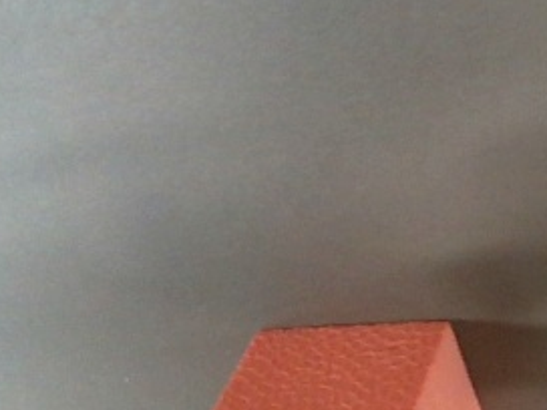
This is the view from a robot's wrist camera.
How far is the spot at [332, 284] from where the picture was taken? It's 214 mm away.
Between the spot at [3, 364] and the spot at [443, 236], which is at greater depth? The spot at [3, 364] is further away.
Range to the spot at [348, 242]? The spot at [348, 242] sits about 204 mm away.
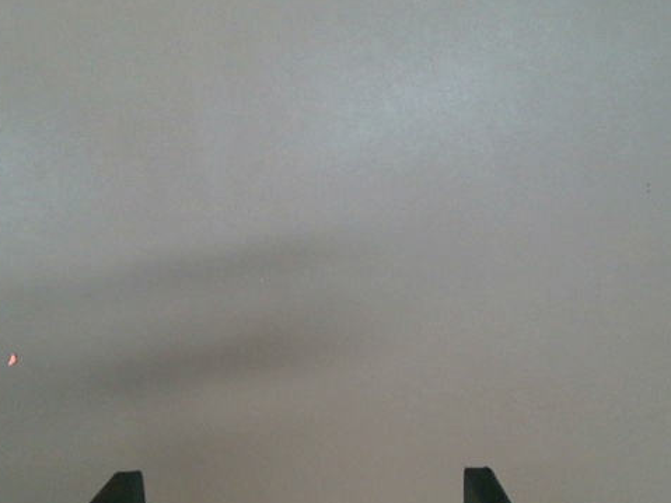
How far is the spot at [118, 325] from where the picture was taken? It's 615 mm away.
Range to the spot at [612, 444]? The spot at [612, 444] sits about 632 mm away.
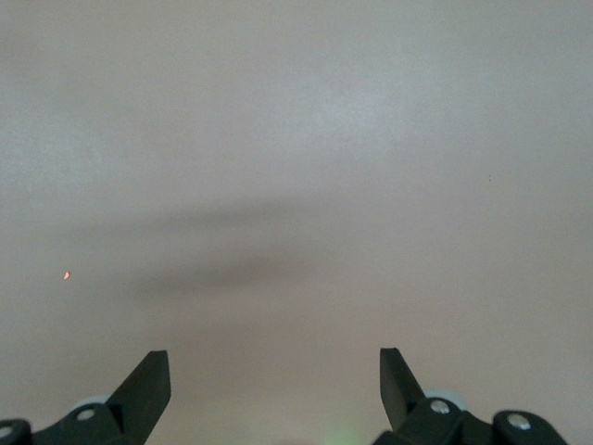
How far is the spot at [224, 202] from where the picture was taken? It's 599 mm away.
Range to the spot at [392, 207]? The spot at [392, 207] sits about 599 mm away.
